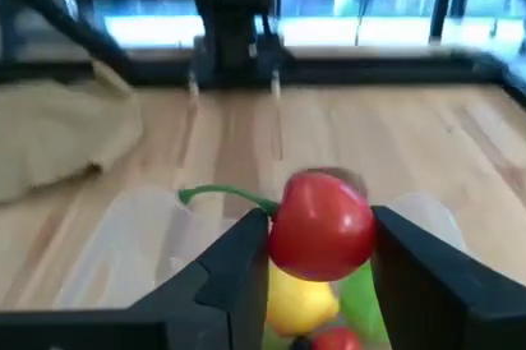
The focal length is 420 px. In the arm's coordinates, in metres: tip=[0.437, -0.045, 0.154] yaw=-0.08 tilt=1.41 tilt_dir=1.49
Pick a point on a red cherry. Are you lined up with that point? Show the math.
Red cherry: at (318, 224)
Going straight down, the gripper lands at: (323, 226)
Error right in the image ~ -0.003 m
Error up in the image ~ -0.011 m
Image right, in the arm's axes = (cos(yaw), sin(yaw)) = (cos(-0.08), sin(-0.08)) = (0.997, -0.080)
Image up, in the arm's axes = (-sin(yaw), cos(yaw)) = (0.080, 0.997)
Move = error right * image right + error up * image up = -0.003 * (0.997, -0.080) + (-0.011) * (0.080, 0.997) = (-0.004, -0.011) m
New position = tip + move = (0.437, -0.045) + (-0.004, -0.011) = (0.433, -0.056) m
Length of the move = sqrt((-0.004)**2 + (-0.011)**2) = 0.012 m
Lined up (within 0.02 m)? 0.012 < 0.02, so yes
